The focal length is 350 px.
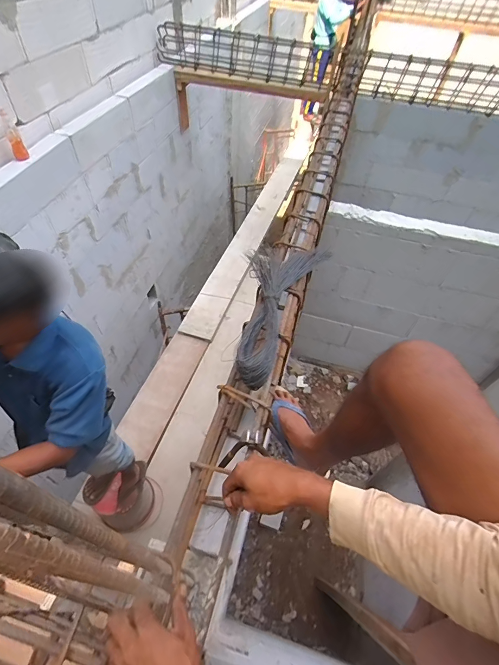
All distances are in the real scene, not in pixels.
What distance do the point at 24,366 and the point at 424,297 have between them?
1704 millimetres

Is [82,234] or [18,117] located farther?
[82,234]

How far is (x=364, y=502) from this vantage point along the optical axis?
15.81 inches

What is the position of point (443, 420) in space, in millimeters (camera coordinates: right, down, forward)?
(216, 98, 390)

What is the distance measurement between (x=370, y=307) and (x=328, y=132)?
89.4 cm

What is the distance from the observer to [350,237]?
1.54m

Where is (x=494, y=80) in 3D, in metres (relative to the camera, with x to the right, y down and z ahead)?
(1.475, -1.517, 2.106)

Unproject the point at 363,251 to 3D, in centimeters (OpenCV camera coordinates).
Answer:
(51.6, -36.4, 157.9)

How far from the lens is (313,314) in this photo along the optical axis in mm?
1965

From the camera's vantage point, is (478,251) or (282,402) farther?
(478,251)

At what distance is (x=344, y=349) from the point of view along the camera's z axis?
2.11m

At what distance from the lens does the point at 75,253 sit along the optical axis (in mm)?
1910

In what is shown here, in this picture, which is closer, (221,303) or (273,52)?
(273,52)

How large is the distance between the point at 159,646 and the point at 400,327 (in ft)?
5.95

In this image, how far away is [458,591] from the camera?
337 millimetres

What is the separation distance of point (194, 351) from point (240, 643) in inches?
74.26

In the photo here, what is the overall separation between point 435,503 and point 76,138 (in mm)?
2019

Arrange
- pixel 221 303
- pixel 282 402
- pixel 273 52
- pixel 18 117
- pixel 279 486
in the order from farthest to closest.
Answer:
pixel 221 303, pixel 273 52, pixel 18 117, pixel 282 402, pixel 279 486

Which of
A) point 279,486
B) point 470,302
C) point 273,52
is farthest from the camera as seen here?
point 273,52

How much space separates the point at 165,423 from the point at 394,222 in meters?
1.81

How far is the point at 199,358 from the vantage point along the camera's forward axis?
2.65 meters

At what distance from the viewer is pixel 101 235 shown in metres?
2.10

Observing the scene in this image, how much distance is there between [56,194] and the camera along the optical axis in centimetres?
168.6
